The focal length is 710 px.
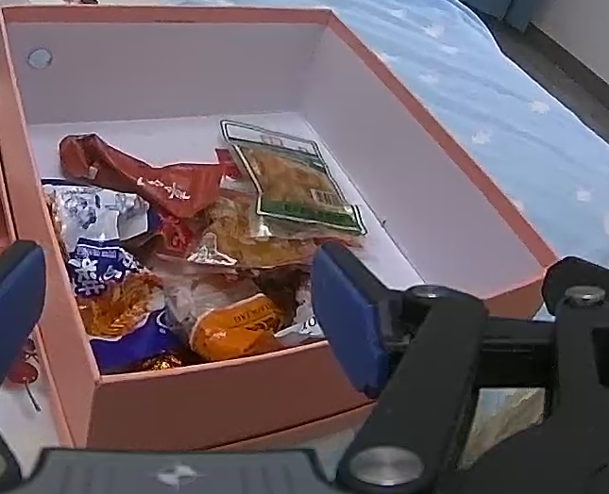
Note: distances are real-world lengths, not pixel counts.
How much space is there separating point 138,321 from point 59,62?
242 millimetres

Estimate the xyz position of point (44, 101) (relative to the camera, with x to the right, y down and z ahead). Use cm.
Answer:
(-21.8, -12.0, 55.7)

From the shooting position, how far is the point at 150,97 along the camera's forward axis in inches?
23.82

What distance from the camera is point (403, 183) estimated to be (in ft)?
1.895

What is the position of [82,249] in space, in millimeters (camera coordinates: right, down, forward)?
(-138, 4, 430)

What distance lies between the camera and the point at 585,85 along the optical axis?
2341 millimetres

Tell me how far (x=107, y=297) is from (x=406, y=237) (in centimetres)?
26.1

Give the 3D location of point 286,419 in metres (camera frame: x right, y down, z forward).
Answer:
(-0.008, 0.098, 0.393)

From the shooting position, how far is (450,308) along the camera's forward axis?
0.344ft

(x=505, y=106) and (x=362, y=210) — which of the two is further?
(x=505, y=106)

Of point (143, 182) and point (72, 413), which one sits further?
point (143, 182)

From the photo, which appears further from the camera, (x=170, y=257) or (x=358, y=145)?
(x=358, y=145)

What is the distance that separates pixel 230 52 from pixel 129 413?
0.388 m

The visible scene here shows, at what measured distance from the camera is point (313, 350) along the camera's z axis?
0.340 meters

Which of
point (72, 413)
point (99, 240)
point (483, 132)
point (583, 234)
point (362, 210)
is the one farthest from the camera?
point (483, 132)

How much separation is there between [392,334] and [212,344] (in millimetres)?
318

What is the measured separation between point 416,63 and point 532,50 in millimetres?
1756

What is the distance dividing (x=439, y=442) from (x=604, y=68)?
2.542 metres

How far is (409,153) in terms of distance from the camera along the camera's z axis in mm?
564

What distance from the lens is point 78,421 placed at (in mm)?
336

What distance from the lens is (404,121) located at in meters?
0.562

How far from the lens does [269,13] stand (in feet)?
1.984

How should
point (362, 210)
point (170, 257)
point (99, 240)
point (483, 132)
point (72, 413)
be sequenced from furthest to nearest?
point (483, 132) → point (362, 210) → point (170, 257) → point (99, 240) → point (72, 413)
